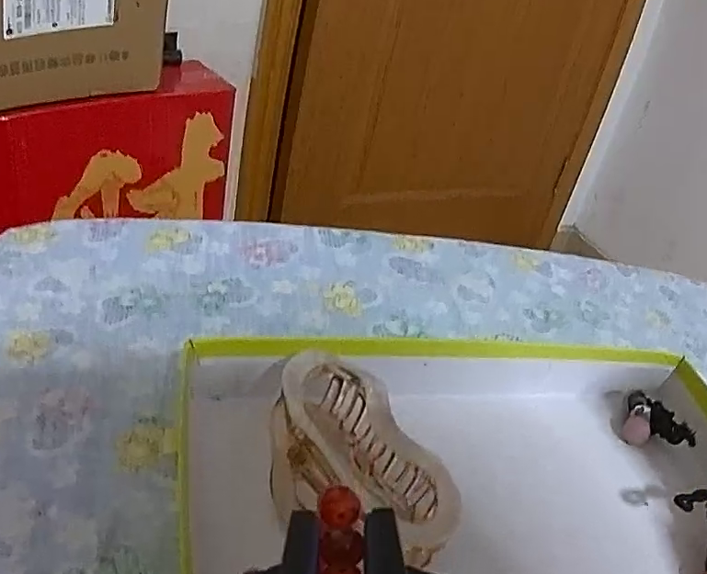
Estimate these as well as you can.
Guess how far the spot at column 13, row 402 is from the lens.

Around 214 millimetres.

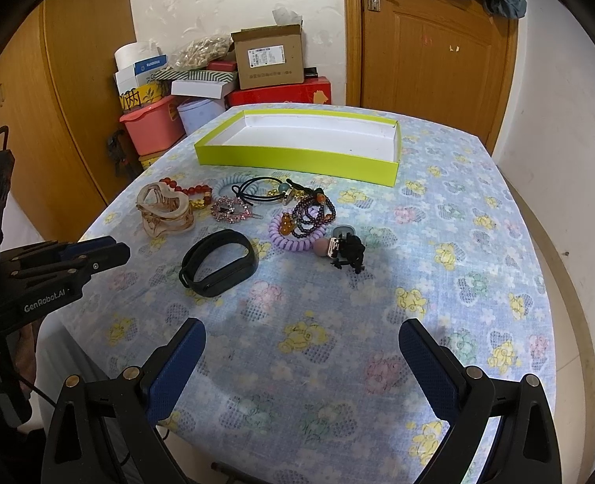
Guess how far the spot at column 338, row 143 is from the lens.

Around 336 millimetres.

